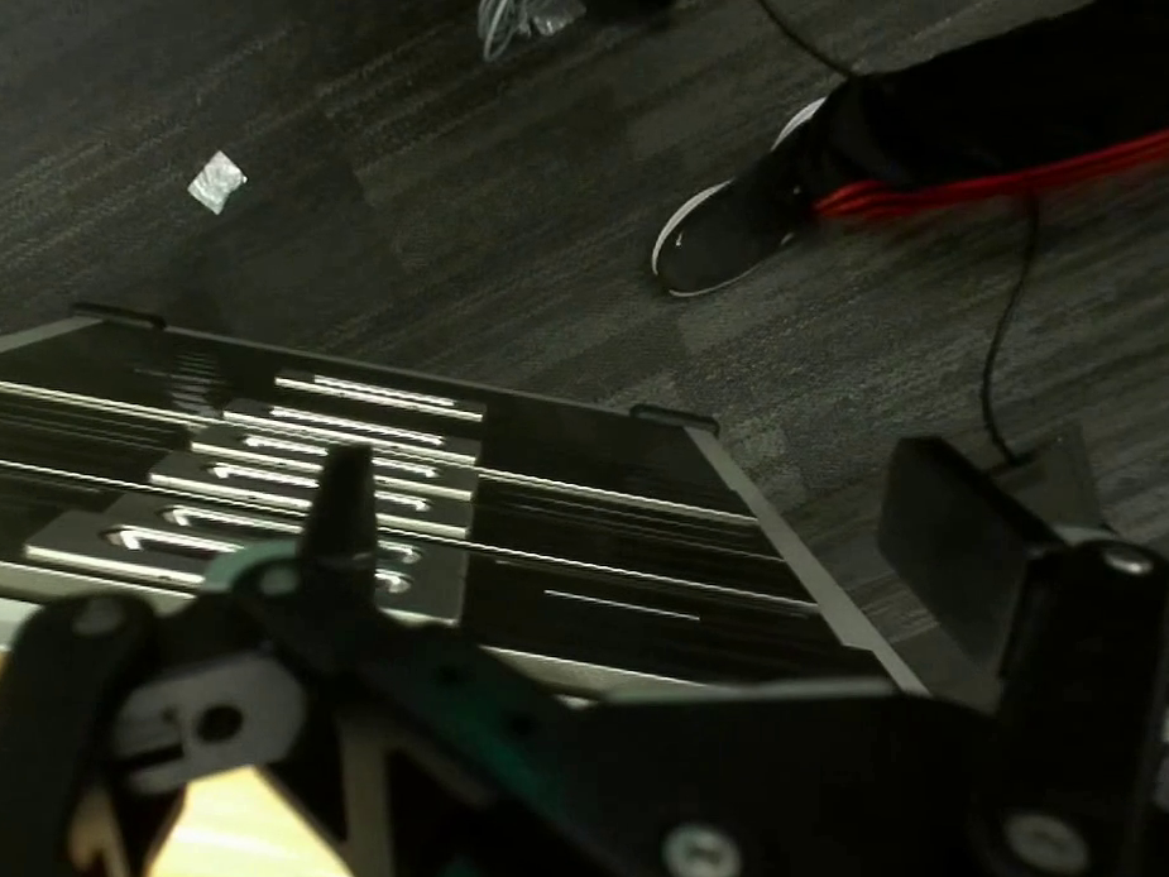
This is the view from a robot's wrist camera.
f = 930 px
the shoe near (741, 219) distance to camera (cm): 118.4
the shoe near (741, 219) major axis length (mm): 188
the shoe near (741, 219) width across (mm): 120
